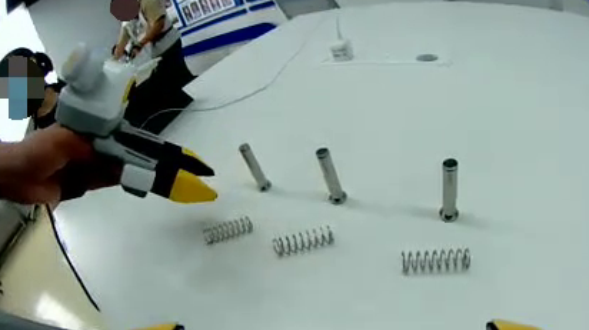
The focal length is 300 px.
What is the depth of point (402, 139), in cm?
33.4
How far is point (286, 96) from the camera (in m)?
0.505
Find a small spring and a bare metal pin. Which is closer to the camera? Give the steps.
Small spring: at (306, 240), depth ≈ 25.8 cm
Bare metal pin: at (246, 150), depth ≈ 29.2 cm
Compare the depths: 25.8 < 29.2
Closer: small spring
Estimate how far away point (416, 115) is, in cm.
36.5
